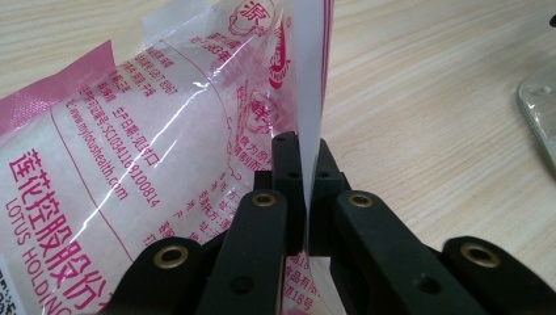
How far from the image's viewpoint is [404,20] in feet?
0.60

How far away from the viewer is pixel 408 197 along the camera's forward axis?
0.423 ft

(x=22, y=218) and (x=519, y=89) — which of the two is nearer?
(x=22, y=218)

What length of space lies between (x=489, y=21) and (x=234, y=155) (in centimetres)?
20.8

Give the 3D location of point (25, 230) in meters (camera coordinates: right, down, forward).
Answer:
(-0.091, 0.026, 0.102)

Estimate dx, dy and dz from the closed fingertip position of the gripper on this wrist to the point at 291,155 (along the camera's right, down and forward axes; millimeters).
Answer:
(-5, -3, -20)

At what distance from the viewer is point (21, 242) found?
10.0cm

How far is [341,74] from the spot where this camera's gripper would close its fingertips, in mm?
70

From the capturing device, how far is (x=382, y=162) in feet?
0.44

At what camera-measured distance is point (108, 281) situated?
0.10m

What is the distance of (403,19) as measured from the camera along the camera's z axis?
18.4cm

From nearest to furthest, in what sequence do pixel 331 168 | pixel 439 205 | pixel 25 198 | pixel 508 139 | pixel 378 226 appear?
pixel 378 226 < pixel 331 168 < pixel 25 198 < pixel 439 205 < pixel 508 139

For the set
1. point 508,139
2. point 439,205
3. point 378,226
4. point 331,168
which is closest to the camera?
point 378,226

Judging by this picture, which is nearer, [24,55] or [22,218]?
[22,218]

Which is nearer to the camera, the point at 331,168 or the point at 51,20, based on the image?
the point at 331,168

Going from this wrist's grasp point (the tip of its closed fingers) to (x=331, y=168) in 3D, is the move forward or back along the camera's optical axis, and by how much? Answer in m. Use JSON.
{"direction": "back", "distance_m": 0.026}

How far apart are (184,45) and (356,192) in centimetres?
12.0

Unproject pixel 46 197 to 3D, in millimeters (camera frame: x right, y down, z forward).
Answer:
(-88, 15, 107)

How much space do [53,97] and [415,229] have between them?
170 millimetres

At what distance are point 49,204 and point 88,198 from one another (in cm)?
1.3

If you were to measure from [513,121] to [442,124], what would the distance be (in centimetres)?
4.6

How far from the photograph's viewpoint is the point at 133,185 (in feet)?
0.37

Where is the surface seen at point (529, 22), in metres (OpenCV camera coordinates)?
(0.180, -0.096, 0.202)

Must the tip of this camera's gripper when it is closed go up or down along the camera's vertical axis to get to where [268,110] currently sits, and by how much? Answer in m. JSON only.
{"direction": "up", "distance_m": 0.022}

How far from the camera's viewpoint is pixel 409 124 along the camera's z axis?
0.484 feet

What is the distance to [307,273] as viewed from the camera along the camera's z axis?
0.309ft

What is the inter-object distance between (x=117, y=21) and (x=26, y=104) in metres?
0.06
